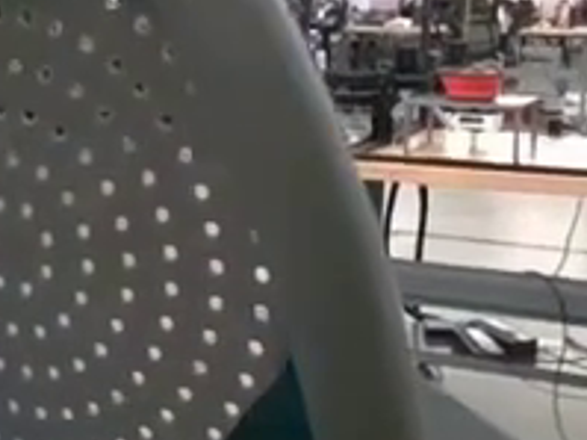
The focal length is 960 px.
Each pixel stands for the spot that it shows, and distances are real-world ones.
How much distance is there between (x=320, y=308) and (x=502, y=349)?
2.922 m

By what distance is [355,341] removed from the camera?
0.230ft

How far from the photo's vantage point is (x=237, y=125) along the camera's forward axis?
70 millimetres

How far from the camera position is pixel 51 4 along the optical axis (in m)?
0.148

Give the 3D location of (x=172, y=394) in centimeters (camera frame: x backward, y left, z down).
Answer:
(-15.1, 1.9, 2.8)

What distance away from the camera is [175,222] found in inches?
5.79

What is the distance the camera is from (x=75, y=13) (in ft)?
0.481

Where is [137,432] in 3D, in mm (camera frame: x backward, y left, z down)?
(-155, 26, 35)

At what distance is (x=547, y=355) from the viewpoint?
287.4 centimetres

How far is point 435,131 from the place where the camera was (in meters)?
2.868

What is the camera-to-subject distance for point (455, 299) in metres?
2.848

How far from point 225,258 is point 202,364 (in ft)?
0.058

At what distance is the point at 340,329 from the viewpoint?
0.070 m

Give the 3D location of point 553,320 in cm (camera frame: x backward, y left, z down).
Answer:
(-266.7, -70.9, 27.6)
